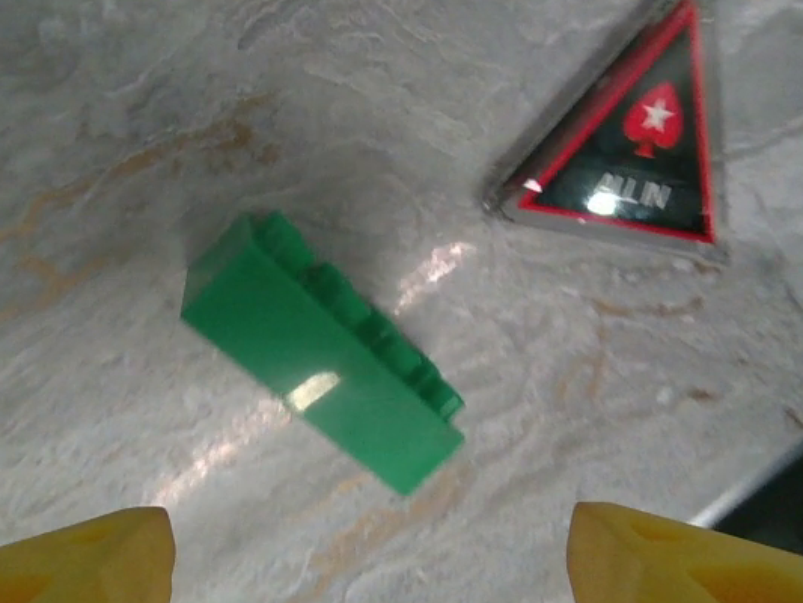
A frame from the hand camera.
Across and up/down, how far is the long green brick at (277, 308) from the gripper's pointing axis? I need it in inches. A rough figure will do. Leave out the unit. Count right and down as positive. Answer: -1, -1
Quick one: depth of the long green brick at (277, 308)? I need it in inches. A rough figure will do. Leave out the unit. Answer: 4
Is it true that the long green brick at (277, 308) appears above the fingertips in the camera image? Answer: yes
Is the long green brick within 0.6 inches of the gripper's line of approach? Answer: no
